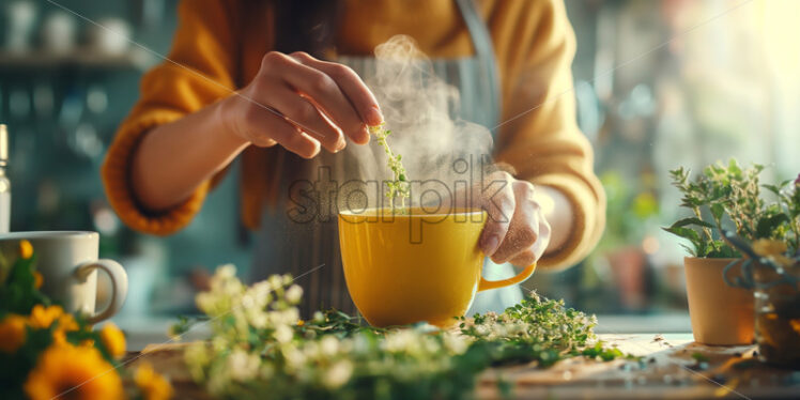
The depth of the terracotta plant pot located at (718, 304) is 0.519 metres.
The scene depth at the green herb sprig located at (395, 168) is 0.563 metres.
The true length of the yellow ceramic mug located at (414, 264), not its pixel size, is 0.144 metres.
